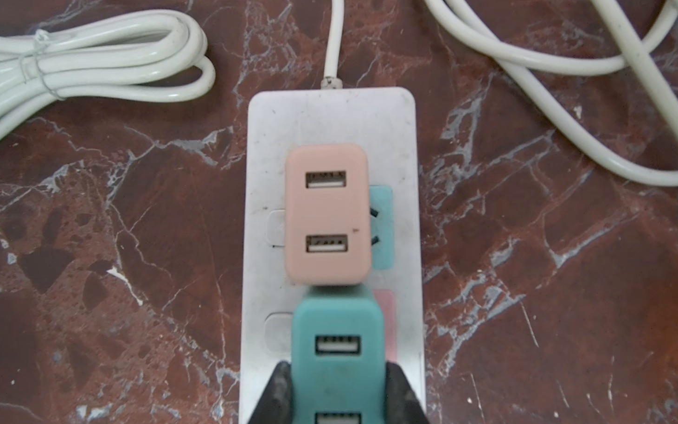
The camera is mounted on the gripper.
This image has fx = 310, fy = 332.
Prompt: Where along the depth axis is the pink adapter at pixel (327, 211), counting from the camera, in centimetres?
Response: Approximately 9.3 cm

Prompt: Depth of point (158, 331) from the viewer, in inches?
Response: Approximately 6.6 in

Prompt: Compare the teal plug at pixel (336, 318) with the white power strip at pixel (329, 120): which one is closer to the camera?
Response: The teal plug

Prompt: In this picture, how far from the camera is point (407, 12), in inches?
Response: Approximately 7.0 in

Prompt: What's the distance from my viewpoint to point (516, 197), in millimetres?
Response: Approximately 166 mm

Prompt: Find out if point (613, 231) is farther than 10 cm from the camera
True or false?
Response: True

